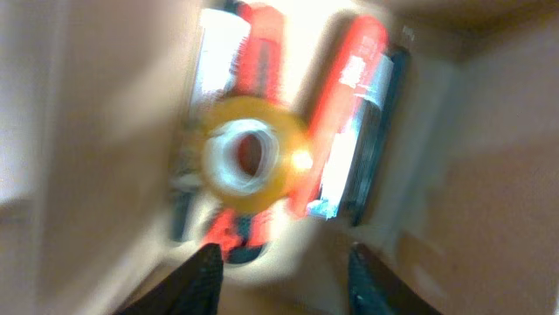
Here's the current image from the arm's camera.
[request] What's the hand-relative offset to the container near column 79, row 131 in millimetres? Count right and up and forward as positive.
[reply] -126, 10, 94
